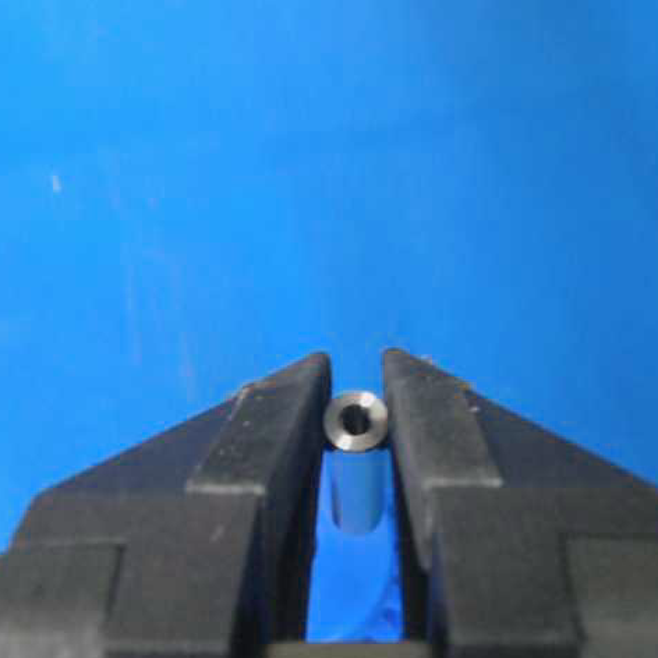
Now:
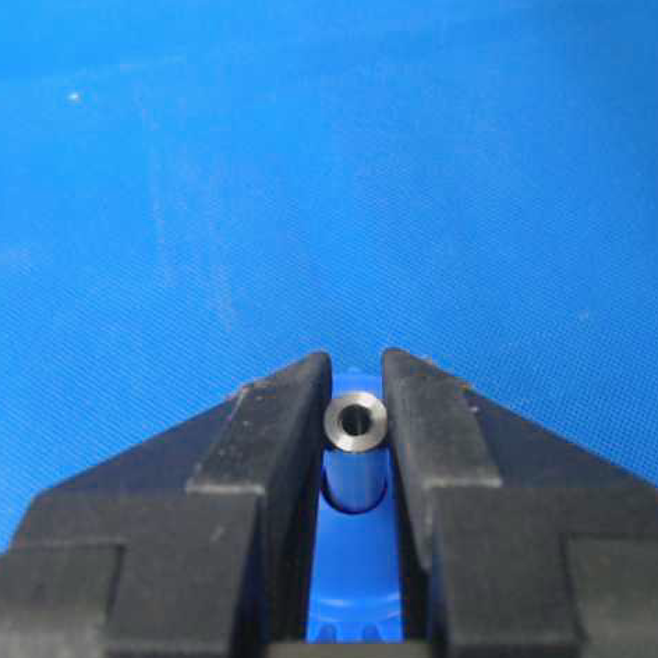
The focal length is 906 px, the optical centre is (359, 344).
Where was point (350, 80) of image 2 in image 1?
[307, 176]
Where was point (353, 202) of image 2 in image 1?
[305, 288]
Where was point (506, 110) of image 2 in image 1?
[445, 206]
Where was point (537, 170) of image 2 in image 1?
[470, 260]
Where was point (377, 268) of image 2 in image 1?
[324, 347]
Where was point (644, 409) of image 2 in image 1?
hidden
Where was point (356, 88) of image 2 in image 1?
[311, 184]
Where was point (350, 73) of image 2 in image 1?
[307, 170]
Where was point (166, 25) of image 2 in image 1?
[143, 124]
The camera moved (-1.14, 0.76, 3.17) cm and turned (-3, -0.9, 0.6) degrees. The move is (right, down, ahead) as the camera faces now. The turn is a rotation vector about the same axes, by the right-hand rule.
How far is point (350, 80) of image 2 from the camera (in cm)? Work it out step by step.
In image 1: (307, 176)
Lens distortion: small
Without the rotation = (307, 176) rotated by (3, 0.9, -0.6) degrees = (319, 127)
Parallax in y = 127 - 80 = 47 px
Pixels from centre = 127 - 344 = -217 px
Depth = (focal length · move down - pixels from centre · move ahead) / parallax = (906 · 0.76 - (-217) · 3.17) / 47 = (688.56 - (-687.89)) / 47 = 1376.45 / 47 = 29.3 cm
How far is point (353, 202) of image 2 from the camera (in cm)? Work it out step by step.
In image 1: (305, 288)
Lens distortion: small
Without the rotation = (305, 288) rotated by (3, 0.9, -0.6) degrees = (318, 241)
Parallax in y = 241 - 202 = 39 px
Pixels from centre = 241 - 344 = -103 px
Depth = (focal length · move down - pixels from centre · move ahead) / parallax = (906 · 0.76 - (-103) · 3.17) / 39 = (688.56 - (-326.51)) / 39 = 1015.07 / 39 = 26.0 cm
